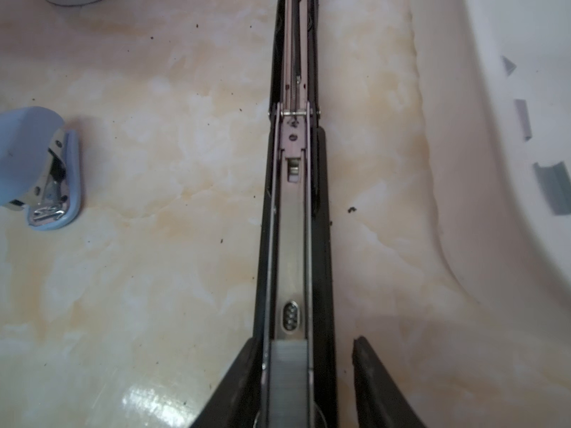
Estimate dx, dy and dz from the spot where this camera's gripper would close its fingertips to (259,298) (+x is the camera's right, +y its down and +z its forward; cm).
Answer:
(-1.8, -1.4, 1.6)

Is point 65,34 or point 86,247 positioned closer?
point 86,247

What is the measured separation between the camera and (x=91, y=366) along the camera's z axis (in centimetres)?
11.7

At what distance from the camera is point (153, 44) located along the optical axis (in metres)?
0.182

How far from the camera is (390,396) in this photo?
0.062 metres

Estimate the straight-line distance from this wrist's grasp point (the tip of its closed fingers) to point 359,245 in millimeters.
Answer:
52

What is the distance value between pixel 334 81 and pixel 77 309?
182 millimetres

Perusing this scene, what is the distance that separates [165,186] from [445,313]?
6.14 inches

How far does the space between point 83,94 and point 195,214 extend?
0.123 meters

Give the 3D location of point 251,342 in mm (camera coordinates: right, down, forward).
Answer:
(-12, 45, 90)

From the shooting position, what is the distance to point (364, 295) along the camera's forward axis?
0.358 ft

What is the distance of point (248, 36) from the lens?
0.172 m

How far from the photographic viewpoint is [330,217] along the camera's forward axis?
123 mm

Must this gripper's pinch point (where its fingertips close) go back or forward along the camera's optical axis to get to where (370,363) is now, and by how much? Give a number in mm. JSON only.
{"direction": "back", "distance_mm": 20}

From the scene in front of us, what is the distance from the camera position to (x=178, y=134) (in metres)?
0.153

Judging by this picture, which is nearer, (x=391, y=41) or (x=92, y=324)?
(x=92, y=324)

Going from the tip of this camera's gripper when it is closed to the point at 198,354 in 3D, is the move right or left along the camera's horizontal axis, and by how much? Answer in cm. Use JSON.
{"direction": "left", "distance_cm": 4.6}

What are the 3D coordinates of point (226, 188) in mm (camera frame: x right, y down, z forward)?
(-32, -13, 137)

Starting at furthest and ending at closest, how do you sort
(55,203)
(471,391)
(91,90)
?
(91,90), (55,203), (471,391)

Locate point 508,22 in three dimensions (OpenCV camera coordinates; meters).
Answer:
(0.143, -0.115, 0.142)

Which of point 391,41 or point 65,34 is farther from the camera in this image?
point 65,34

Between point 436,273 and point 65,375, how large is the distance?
0.581ft

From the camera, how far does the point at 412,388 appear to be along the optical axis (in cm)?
9.5

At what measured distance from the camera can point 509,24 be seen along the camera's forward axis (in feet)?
0.464

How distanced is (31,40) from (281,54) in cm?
21.1

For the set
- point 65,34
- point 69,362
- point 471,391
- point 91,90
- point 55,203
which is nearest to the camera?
point 471,391

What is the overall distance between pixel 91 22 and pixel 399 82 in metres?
0.235
